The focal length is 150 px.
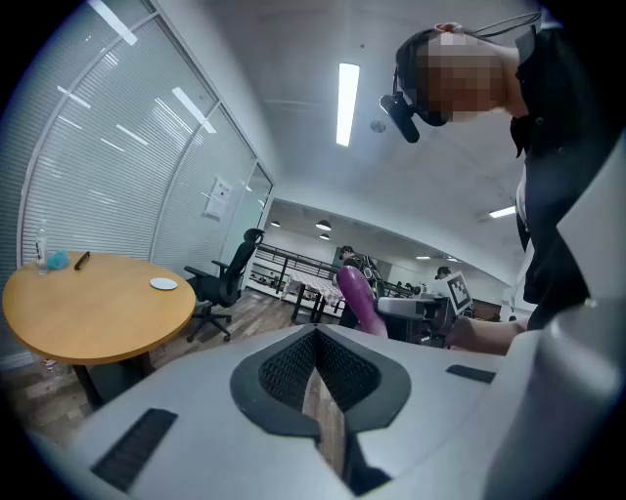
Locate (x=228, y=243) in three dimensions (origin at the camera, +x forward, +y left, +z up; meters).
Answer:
(2.084, 1.299, 0.108)

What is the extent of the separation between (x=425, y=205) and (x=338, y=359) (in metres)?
3.883

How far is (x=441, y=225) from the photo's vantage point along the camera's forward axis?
2.794m

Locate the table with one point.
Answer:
[98, 304]

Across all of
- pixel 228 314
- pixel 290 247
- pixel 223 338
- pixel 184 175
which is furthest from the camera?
pixel 290 247

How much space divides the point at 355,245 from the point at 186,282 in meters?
4.198

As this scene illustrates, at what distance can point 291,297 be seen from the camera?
3276 mm

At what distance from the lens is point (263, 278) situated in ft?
12.431

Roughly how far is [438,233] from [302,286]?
3.241 m

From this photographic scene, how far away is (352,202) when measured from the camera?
9.645 feet

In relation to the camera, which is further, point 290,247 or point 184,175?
point 290,247

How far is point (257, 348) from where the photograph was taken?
7.3 cm

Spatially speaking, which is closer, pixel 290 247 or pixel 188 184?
pixel 188 184

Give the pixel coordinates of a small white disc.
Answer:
[162, 285]

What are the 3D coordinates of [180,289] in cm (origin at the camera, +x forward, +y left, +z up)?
(66.1, 75.5, -22.2)

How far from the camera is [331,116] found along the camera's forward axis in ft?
5.494

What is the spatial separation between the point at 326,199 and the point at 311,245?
1.957m

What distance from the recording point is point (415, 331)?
0.214m

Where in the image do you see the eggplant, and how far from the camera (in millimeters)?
(356, 297), 231 millimeters

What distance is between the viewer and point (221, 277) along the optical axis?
4.060ft
